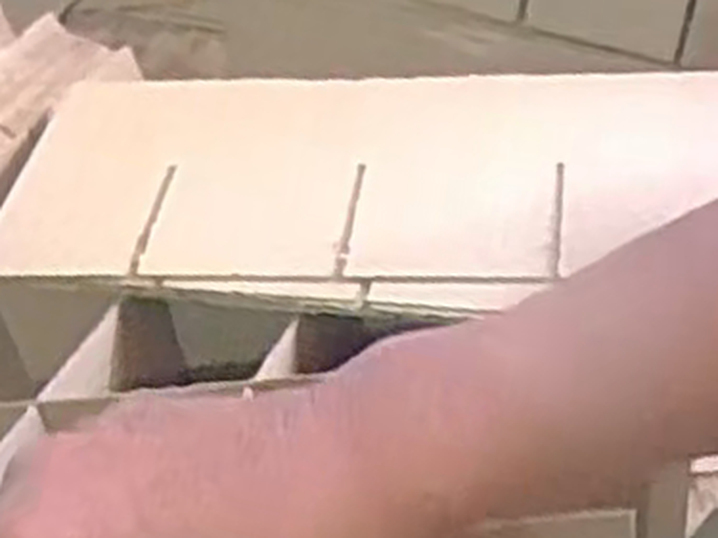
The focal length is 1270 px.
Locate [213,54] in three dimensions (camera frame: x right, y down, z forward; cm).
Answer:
(-10.1, -14.9, 88.6)

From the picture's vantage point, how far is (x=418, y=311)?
48.1cm

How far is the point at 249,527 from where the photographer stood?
282 millimetres

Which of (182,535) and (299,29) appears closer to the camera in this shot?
(182,535)

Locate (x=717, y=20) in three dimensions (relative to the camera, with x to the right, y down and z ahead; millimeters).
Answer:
(169, -117, 590)

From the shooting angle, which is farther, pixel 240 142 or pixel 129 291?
pixel 240 142

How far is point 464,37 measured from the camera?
2.117ft

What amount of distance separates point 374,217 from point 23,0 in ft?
1.838

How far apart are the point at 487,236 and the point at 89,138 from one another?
194 mm

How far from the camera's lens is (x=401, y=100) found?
570 mm

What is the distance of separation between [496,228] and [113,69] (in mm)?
251

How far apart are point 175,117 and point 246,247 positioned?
10.1 cm

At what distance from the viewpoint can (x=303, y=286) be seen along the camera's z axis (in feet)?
1.622

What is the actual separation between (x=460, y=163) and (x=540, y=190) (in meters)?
0.037

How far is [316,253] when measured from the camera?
0.503m

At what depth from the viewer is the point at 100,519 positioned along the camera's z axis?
0.283 meters

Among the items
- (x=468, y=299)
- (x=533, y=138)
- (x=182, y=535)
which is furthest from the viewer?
(x=533, y=138)

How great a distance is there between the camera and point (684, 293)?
0.282 meters

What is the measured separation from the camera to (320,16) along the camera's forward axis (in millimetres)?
687

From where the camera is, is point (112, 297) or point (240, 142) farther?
point (240, 142)

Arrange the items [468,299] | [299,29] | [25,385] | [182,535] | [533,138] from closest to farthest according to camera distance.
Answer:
[182,535], [468,299], [533,138], [25,385], [299,29]

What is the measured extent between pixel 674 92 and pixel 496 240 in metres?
0.117

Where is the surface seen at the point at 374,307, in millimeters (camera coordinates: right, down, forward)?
(6, 15, 486)
